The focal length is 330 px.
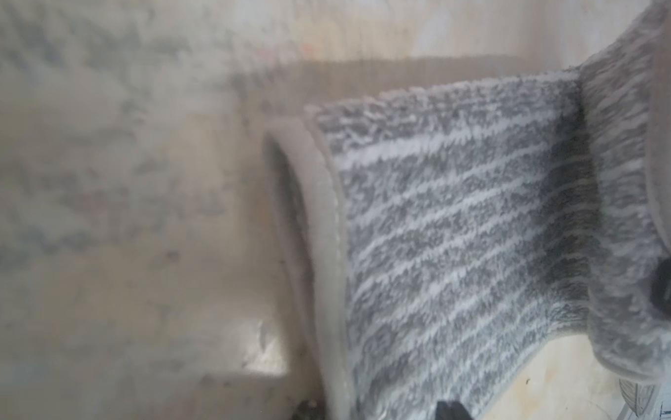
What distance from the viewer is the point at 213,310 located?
73 mm

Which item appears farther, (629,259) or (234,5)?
(629,259)

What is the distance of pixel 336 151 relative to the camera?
2.67 inches

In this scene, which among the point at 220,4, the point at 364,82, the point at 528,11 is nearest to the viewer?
the point at 220,4

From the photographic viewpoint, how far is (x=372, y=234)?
0.256 ft

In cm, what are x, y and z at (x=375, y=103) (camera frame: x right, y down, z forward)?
(0.9, -2.2, 7.4)

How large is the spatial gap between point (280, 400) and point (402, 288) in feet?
0.134

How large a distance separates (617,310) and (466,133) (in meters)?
0.083

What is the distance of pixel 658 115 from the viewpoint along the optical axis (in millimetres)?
86

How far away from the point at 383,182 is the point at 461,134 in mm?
28

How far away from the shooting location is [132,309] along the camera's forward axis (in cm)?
6.4

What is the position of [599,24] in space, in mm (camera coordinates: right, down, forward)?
(151, -99, 177)

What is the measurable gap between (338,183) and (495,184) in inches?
2.39

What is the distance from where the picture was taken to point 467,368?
111 millimetres

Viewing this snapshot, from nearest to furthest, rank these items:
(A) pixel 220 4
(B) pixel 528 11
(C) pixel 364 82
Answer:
1. (A) pixel 220 4
2. (C) pixel 364 82
3. (B) pixel 528 11

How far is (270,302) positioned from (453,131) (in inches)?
2.43

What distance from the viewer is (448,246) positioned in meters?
0.096

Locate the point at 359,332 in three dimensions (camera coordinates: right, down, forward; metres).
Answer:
(0.006, 0.028, 0.081)

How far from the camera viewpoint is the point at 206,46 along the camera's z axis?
0.213ft

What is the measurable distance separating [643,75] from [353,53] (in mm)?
86

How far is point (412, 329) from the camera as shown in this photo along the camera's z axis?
0.303ft

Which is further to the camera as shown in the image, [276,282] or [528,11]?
[528,11]

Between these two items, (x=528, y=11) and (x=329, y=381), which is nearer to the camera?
(x=329, y=381)
